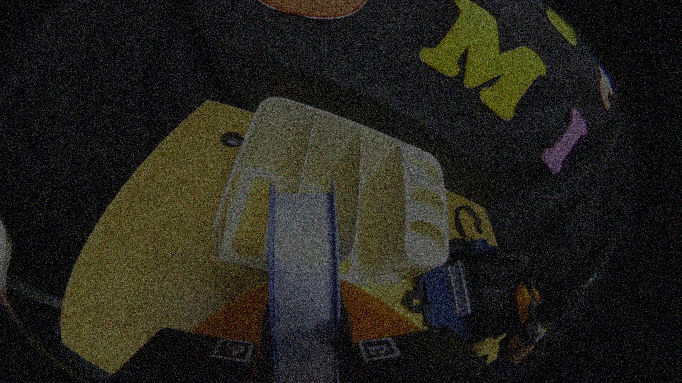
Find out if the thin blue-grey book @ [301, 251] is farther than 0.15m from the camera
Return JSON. {"estimate": false}
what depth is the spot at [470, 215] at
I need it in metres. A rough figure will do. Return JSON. {"estimate_m": 0.72}
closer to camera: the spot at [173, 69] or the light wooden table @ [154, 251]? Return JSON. {"estimate": "light wooden table @ [154, 251]"}
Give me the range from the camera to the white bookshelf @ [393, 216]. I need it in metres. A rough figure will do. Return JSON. {"estimate_m": 0.34}
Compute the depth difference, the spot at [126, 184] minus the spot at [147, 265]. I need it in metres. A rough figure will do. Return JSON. {"estimate_m": 0.04}
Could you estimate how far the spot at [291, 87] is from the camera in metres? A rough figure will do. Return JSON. {"estimate_m": 0.46}
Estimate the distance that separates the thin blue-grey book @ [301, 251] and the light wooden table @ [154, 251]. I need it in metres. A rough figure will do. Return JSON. {"estimate_m": 0.29}
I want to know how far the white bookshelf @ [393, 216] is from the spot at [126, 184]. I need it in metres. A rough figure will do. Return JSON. {"estimate_m": 0.47}
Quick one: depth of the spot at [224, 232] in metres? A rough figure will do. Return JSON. {"estimate_m": 0.31}
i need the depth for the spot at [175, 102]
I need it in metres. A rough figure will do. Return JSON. {"estimate_m": 0.48}
